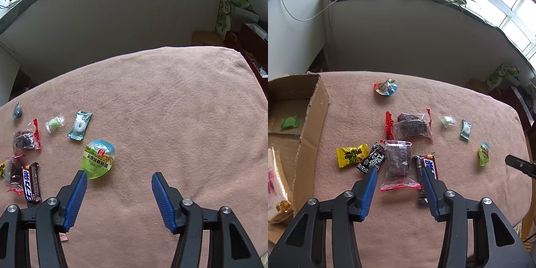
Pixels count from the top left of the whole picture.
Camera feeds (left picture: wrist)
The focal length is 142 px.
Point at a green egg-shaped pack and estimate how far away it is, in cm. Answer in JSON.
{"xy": [99, 158], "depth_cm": 17.0}
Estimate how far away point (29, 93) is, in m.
0.27
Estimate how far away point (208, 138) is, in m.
0.16
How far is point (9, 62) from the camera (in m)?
0.50
